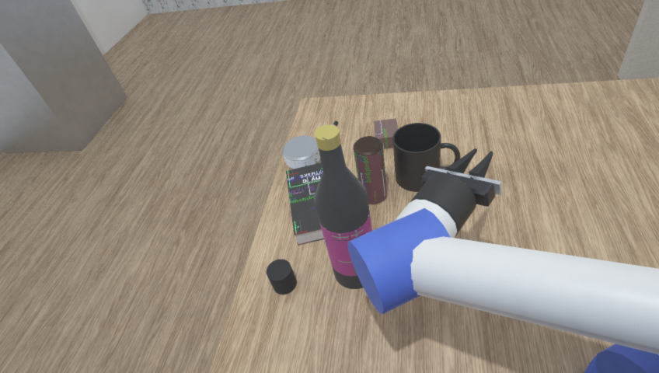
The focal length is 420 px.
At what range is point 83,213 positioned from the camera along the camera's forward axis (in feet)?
6.463

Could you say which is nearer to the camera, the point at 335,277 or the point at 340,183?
the point at 340,183

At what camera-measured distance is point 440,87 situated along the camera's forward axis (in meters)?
2.220

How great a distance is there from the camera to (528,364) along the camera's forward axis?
0.565m

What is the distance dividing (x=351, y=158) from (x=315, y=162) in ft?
0.262

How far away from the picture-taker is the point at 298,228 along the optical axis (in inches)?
30.04

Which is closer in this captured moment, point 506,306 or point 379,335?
point 506,306

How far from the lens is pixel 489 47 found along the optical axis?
2.426 m

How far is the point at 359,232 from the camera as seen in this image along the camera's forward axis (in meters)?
0.594

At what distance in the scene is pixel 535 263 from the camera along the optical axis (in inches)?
15.18

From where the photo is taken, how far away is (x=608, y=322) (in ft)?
1.123

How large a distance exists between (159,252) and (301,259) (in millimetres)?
1172

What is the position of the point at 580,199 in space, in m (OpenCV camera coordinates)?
(0.449, 0.023, 0.744)

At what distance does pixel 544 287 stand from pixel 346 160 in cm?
58.9

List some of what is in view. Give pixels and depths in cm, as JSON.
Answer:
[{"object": "mug", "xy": [417, 161], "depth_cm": 76.3}, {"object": "bottle", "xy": [339, 206], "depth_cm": 55.4}, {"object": "box", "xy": [385, 131], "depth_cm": 91.7}, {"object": "can", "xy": [301, 151], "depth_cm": 91.1}]

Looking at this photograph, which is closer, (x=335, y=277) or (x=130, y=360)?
(x=335, y=277)

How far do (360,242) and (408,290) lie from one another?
74 mm

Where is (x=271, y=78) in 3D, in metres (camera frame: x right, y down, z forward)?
(-0.361, -0.676, 2.586)
